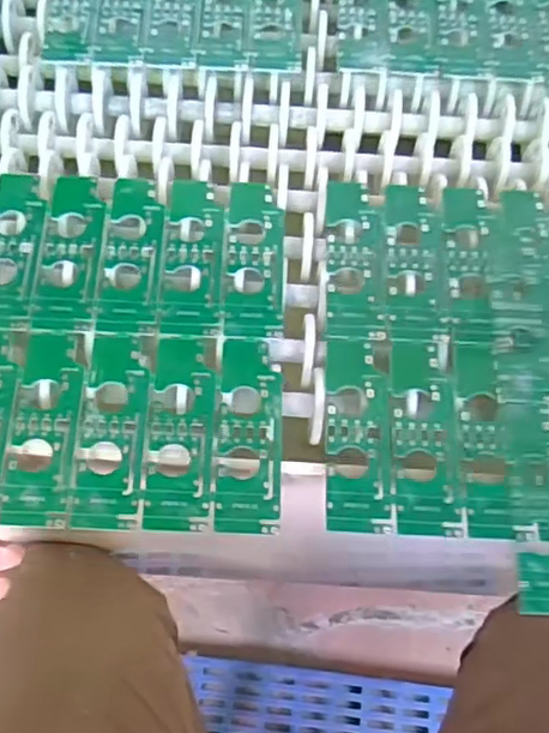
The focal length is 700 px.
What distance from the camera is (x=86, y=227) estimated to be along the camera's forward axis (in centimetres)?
40.3

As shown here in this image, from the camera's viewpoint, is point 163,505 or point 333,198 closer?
point 163,505

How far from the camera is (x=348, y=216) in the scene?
1.372ft

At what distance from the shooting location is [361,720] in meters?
1.114

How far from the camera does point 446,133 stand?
1.588 ft

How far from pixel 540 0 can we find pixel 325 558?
1.503 ft

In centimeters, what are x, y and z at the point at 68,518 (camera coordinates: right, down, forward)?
(-9.8, 7.3, 32.5)

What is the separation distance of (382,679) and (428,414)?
0.941 meters

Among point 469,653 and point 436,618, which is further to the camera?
point 436,618

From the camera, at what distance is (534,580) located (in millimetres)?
324

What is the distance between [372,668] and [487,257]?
3.111ft

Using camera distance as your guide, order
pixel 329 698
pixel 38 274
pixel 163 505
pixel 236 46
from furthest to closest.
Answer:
pixel 329 698, pixel 236 46, pixel 38 274, pixel 163 505

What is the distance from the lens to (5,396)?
35.2 cm

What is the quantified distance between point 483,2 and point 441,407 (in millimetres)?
316

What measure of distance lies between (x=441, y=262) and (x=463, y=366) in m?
0.066

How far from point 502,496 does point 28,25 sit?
0.437 metres

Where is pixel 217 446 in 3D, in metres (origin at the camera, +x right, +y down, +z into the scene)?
(-0.028, 0.040, 0.346)

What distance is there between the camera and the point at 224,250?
401 millimetres

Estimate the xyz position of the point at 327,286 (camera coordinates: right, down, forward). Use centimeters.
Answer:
(2.9, -4.4, 39.5)

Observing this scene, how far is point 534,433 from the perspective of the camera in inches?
14.03

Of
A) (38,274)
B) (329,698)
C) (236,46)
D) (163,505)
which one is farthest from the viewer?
(329,698)

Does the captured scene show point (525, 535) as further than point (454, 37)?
No

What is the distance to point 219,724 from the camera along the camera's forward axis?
42.25 inches
